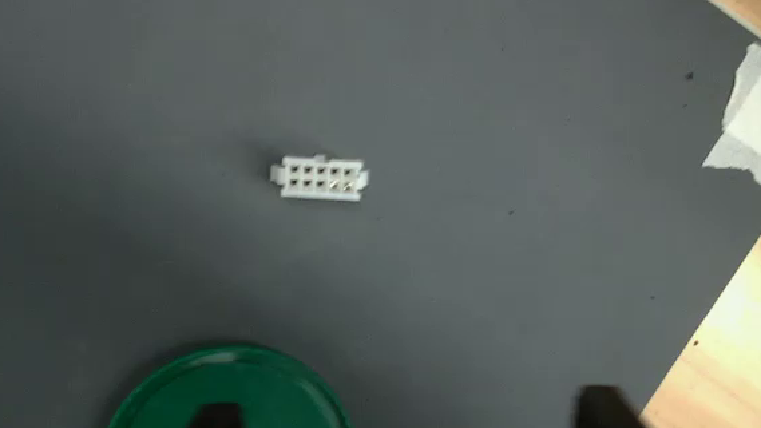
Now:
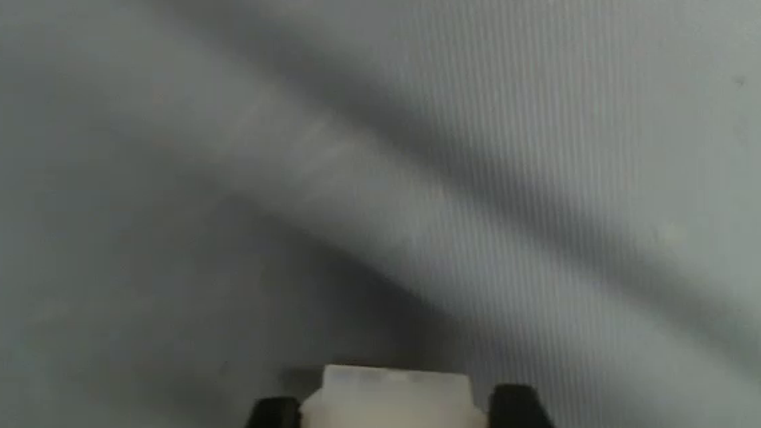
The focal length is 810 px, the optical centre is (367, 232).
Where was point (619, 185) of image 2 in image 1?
[416, 89]
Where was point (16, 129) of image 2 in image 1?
[145, 58]
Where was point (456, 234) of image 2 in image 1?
[346, 113]
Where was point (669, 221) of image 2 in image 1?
[438, 107]
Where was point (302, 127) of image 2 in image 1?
[278, 60]
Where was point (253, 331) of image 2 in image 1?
[249, 164]
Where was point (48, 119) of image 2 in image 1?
[161, 53]
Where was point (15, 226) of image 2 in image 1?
[136, 107]
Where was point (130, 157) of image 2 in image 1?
[197, 72]
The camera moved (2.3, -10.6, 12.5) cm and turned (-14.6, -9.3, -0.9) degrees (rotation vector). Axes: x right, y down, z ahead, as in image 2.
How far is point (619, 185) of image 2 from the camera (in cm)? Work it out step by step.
Same point in image 1: (416, 89)
Lens distortion: small
Corrected for the turn = (416, 89) rotated by (14.6, 9.3, 0.9) degrees = (565, -144)
Parallax in y = -144 - 185 = -329 px
Pixels from centre = -144 - 232 = -376 px
Depth = (focal length * move down - pixels from centre * move ahead) / parallax = (810 * (-10.6) - (-376) * 12.5) / (-329) = (-8586 - (-4700)) / (-329) = -3886 / (-329) = 11.8 cm
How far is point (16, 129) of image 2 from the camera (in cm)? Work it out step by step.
Same point in image 1: (145, 58)
Lens distortion: small
Corrected for the turn = (145, 58) rotated by (14.6, 9.3, 0.9) degrees = (273, -169)
Parallax in y = -169 - 129 = -298 px
Pixels from centre = -169 - 232 = -401 px
Depth = (focal length * move down - pixels from centre * move ahead) / parallax = (810 * (-10.6) - (-401) * 12.5) / (-298) = (-8586 - (-5012.5)) / (-298) = -3573.5 / (-298) = 12.0 cm
